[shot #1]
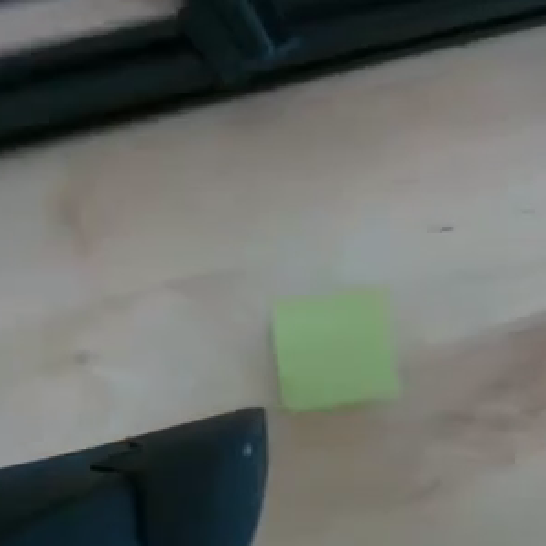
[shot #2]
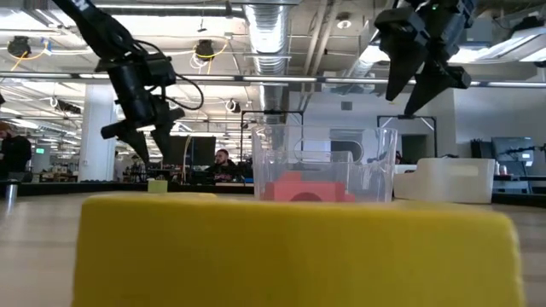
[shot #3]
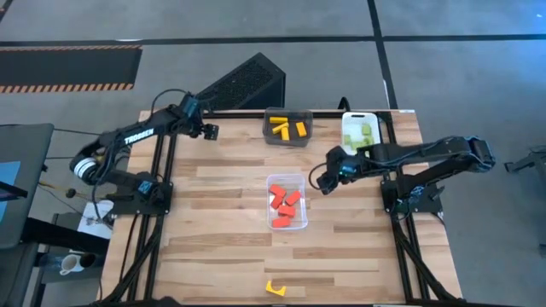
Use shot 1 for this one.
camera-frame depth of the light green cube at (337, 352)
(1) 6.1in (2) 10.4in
(1)
